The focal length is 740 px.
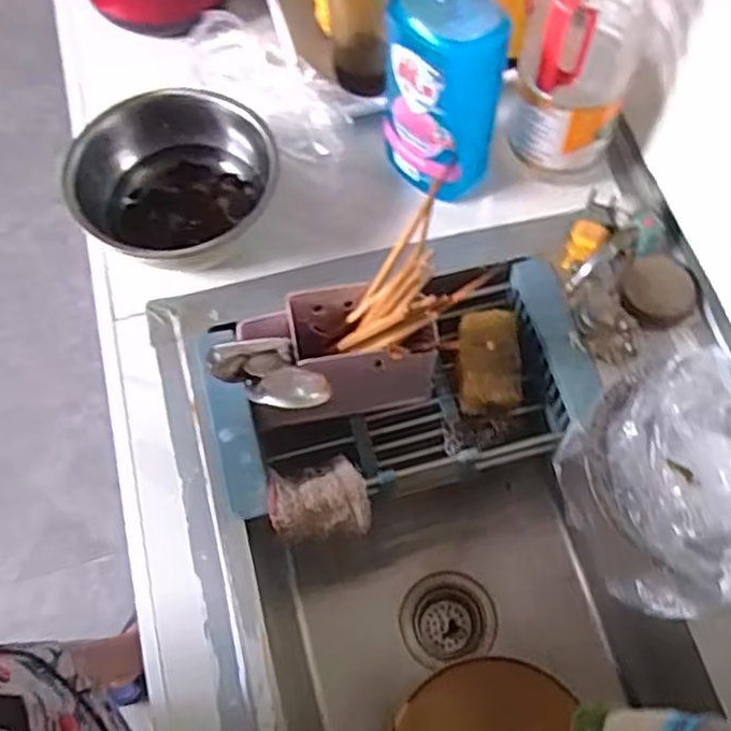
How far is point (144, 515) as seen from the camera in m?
0.69

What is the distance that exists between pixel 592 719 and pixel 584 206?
1.839 feet

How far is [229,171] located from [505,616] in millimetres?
605

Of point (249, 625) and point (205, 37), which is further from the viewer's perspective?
point (205, 37)

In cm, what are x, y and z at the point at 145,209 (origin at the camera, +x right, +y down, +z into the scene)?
(-23.2, -16.5, 82.4)

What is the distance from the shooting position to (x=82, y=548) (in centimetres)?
148.5

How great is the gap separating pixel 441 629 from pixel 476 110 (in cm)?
59.3

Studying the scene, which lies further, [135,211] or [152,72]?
[152,72]

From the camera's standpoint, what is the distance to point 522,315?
32.10 inches

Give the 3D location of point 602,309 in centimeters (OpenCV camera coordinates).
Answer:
(23.7, -5.4, 71.8)

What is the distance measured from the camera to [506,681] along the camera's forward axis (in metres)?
0.74

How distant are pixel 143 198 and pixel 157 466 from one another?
0.30 meters

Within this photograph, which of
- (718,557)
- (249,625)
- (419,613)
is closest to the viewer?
(718,557)

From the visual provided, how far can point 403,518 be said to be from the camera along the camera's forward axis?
3.361 ft

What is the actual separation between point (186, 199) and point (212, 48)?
229 mm

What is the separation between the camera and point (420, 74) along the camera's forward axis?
0.69m

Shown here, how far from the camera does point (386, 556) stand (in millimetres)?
1004

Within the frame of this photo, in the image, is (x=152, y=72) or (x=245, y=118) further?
(x=152, y=72)

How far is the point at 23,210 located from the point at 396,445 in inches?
57.56

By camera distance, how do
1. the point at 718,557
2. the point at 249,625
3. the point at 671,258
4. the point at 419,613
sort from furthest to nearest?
the point at 419,613 → the point at 671,258 → the point at 249,625 → the point at 718,557

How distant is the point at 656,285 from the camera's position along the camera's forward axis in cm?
73.9

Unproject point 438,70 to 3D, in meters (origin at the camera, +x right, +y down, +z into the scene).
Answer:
(0.071, -0.274, 0.702)

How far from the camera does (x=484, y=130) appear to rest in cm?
78.5
